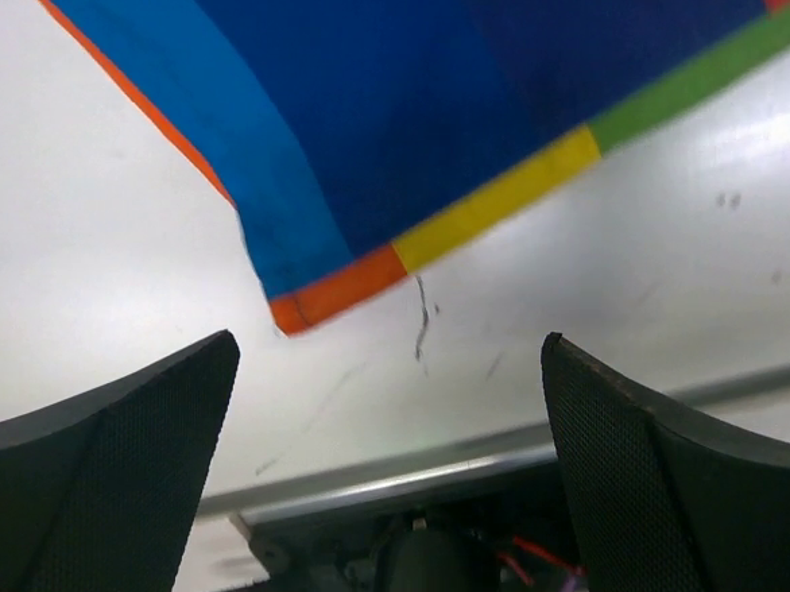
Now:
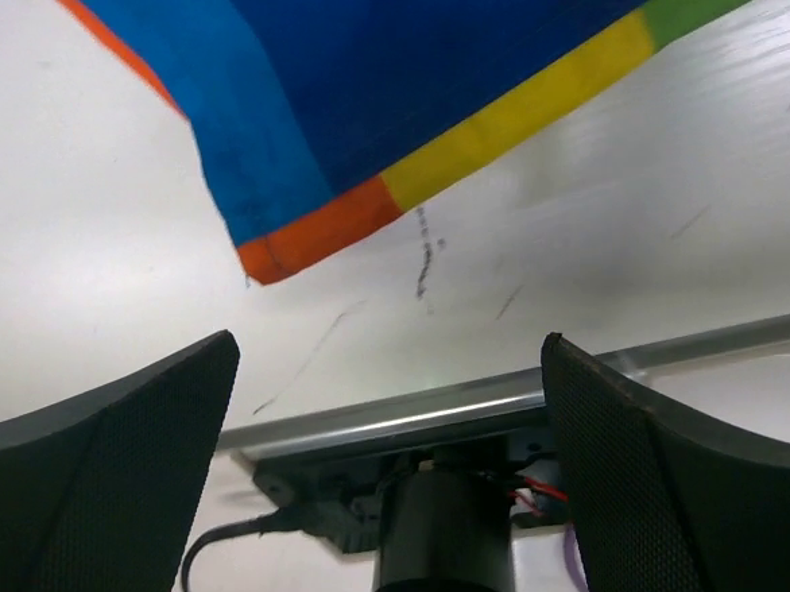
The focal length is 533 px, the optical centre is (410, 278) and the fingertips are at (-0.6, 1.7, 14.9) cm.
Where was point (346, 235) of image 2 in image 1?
[361, 293]
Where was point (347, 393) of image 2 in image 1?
[346, 452]
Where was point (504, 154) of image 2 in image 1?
[490, 230]
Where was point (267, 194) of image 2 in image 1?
[297, 258]
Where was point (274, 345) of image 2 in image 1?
[282, 405]
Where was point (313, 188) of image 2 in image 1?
[336, 252]
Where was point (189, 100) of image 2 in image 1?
[234, 183]
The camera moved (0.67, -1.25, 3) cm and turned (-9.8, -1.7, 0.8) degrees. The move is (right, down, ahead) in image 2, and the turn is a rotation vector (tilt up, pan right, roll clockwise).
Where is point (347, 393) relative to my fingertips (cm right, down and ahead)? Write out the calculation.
In image 1: (346, 452)
Lens distortion: small
Without the rotation = (346, 452) rotated by (9.8, 1.7, -0.8) degrees = (366, 356)
Disparity in y = 356 - 393 = -37 px
Pixels from centre = 356 - 278 = 78 px
Depth = (focal length * move down - pixels from centre * move ahead) / disparity = (533 * (-1.25) - 78 * 3) / (-37) = (-666.25 - 234) / (-37) = -900.25 / (-37) = 24.3 cm
Right of the camera = (x - centre x) * depth / focal length = (347 - 410) * 24.3 / 533 = -2.9 cm
Down from the camera = (y - centre y) * depth / focal length = (393 - 278) * 24.3 / 533 = 5.2 cm
From the fingertips = (right, down, depth) - fingertips = (-2.9, 5.2, 24.3) - (-0.6, 1.7, 14.9) = (-2.3, 3.5, 9.4) cm
Would the fingertips close on that exact spot? no
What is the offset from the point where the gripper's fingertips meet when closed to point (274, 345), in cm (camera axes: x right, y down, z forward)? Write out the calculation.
In image 1: (282, 405)
Lens distortion: small
Without the rotation = (282, 405) rotated by (9.8, 1.7, -0.8) degrees = (303, 313)
Disparity in y = 313 - 345 = -32 px
Pixels from centre = 313 - 278 = 35 px
Depth = (focal length * move down - pixels from centre * move ahead) / disparity = (533 * (-1.25) - 35 * 3) / (-32) = (-666.25 - 105) / (-32) = -771.25 / (-32) = 24.1 cm
Right of the camera = (x - centre x) * depth / focal length = (274 - 410) * 24.1 / 533 = -6.1 cm
Down from the camera = (y - centre y) * depth / focal length = (345 - 278) * 24.1 / 533 = 3.0 cm
From the fingertips = (right, down, depth) - fingertips = (-6.1, 3.0, 24.1) - (-0.6, 1.7, 14.9) = (-5.5, 1.3, 9.2) cm
Would the fingertips close on that exact spot? no
